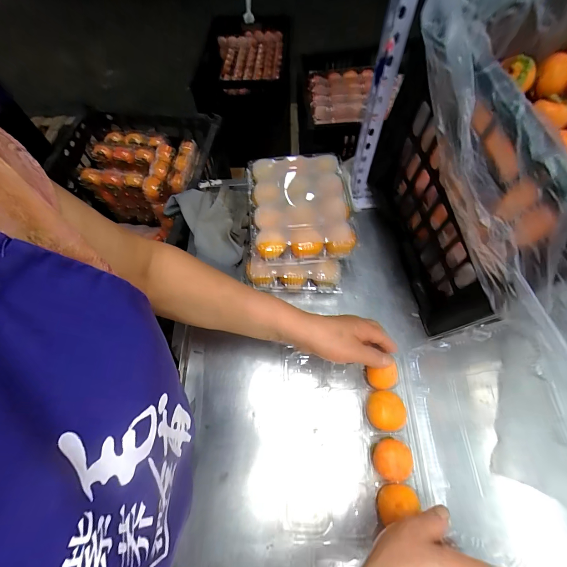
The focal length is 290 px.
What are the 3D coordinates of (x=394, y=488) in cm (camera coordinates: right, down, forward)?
(13.2, 24.5, 35.0)

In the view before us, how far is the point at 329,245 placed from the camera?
1.462 ft

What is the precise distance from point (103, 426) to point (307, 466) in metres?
0.294

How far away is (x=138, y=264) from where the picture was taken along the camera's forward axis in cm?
31.9

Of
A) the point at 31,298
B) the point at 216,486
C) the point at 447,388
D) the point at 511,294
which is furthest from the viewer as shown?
the point at 447,388

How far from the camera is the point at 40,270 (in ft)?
0.562

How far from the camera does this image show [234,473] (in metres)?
0.389

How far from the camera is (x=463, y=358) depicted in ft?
1.376

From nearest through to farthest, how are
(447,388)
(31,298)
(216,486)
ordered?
(31,298)
(216,486)
(447,388)

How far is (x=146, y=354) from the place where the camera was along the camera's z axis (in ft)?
0.757

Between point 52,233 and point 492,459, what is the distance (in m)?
0.538

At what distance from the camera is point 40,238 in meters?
0.181

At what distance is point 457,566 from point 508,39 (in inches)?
22.09

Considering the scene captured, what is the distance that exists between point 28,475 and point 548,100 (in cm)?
60.0

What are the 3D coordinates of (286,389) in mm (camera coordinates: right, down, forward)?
(4, 158, 437)

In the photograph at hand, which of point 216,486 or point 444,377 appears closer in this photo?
point 216,486

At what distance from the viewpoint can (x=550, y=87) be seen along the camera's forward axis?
14.76 inches

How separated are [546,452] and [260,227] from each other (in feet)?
1.623

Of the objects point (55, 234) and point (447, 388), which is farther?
point (447, 388)

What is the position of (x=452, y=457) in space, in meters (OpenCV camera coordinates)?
(0.225, 0.232, 0.391)

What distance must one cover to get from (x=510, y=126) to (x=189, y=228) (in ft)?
1.532

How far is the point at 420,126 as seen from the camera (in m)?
0.401
